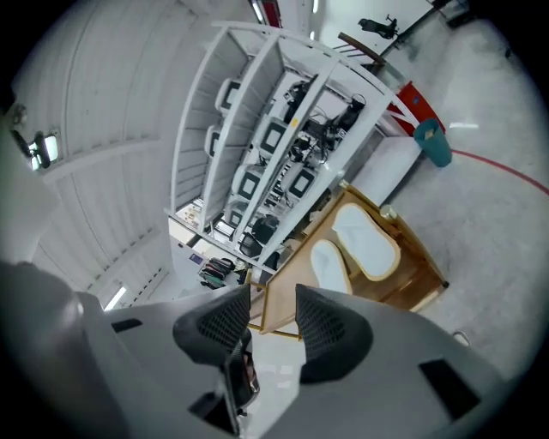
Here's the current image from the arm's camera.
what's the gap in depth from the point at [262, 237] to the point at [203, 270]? around 2140 mm
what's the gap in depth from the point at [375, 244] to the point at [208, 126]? around 893 mm
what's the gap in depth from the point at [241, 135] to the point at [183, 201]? around 352 mm
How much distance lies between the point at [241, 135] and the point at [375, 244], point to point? around 1335 mm
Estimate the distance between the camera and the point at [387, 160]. around 872 mm
